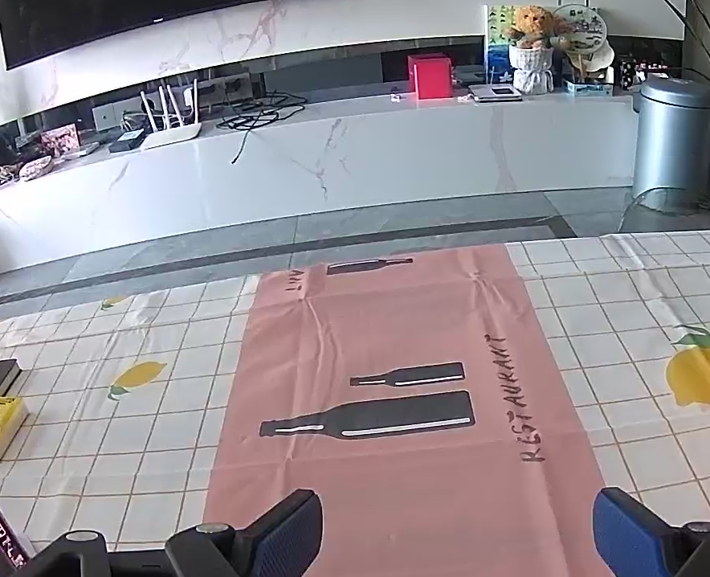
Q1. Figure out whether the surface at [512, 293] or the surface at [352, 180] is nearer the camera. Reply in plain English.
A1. It's the surface at [512, 293].

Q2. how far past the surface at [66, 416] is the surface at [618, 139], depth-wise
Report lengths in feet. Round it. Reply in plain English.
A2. The surface at [618, 139] is farther by 4 feet.

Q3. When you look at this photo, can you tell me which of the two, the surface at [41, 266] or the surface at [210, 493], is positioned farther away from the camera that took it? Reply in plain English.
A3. The surface at [41, 266] is the farther one.

